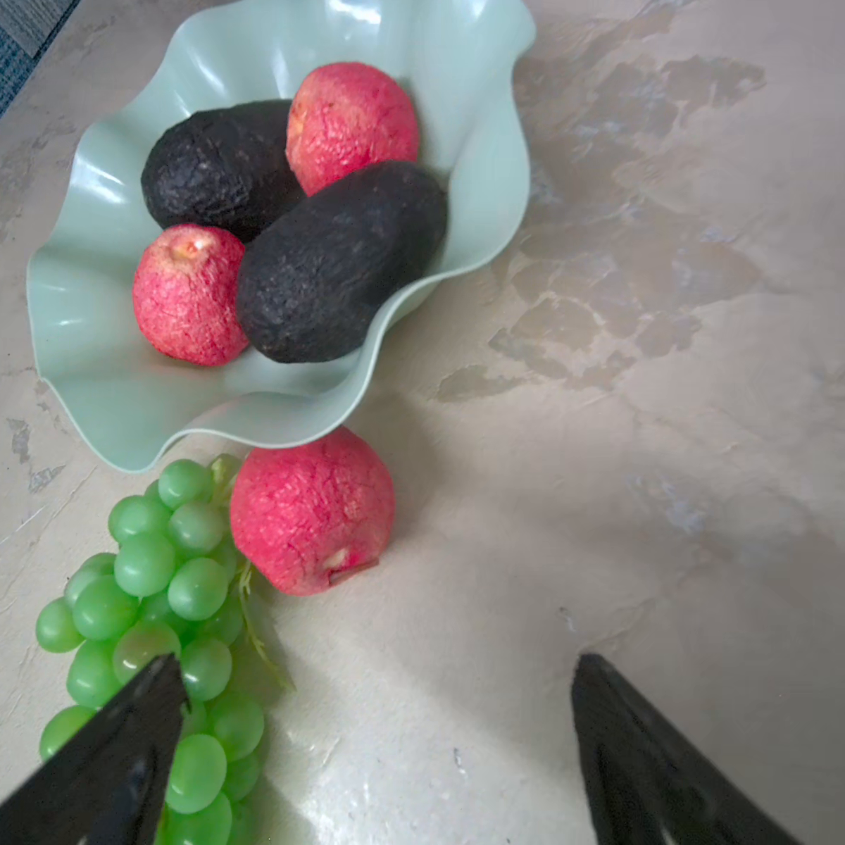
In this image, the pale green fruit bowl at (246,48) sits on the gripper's left.
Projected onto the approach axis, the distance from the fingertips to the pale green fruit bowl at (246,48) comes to 23.8 cm.
